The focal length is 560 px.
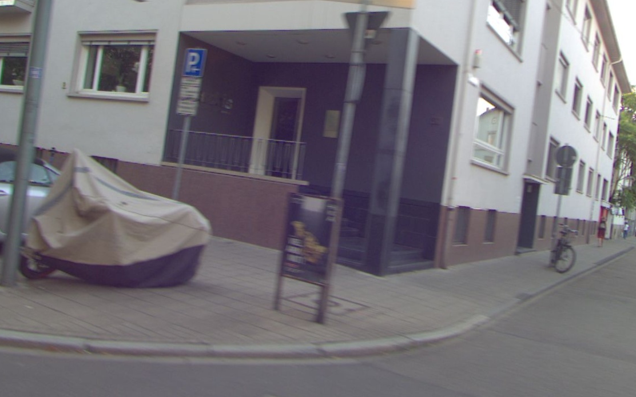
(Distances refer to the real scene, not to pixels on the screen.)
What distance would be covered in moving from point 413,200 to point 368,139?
171 cm

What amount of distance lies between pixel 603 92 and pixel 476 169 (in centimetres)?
2202

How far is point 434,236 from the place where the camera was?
11505 millimetres

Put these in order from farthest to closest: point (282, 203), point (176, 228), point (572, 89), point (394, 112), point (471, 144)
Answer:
point (572, 89), point (471, 144), point (282, 203), point (394, 112), point (176, 228)

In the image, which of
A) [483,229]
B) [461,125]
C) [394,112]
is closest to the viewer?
[394,112]

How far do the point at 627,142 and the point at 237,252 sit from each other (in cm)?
3994

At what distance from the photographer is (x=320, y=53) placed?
39.4ft

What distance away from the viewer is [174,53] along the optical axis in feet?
39.9

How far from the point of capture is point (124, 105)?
12.9m

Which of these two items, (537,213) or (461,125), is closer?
(461,125)

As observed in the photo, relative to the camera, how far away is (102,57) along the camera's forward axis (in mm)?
13762

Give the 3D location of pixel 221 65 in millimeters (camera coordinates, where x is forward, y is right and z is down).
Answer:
(13291, -2246, -3022)

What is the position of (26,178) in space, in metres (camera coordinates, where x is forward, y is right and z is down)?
(5.80, -2.92, -0.19)

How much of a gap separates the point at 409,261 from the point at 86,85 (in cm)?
911

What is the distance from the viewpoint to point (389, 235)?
9461mm

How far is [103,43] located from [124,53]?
6.34 ft

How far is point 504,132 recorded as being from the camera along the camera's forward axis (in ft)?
50.8

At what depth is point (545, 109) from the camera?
62.8ft

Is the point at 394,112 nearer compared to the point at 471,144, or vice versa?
the point at 394,112

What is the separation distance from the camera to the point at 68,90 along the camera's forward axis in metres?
14.0

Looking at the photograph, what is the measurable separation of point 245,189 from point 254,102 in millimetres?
3913

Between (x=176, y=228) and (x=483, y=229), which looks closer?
(x=176, y=228)

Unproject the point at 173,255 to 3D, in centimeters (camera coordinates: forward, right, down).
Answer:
(649, -163, 62)
